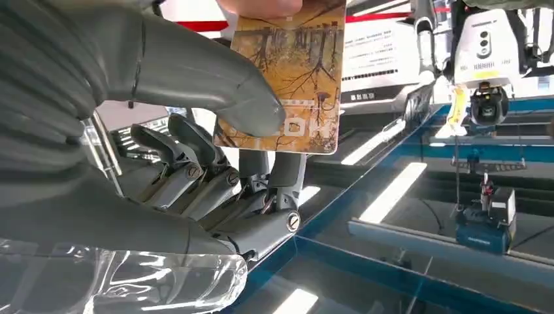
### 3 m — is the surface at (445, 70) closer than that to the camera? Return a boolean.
True

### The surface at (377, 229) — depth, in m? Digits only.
2.26

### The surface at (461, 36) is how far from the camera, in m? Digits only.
1.45

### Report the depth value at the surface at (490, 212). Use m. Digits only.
1.66

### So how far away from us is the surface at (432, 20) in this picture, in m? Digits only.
1.59

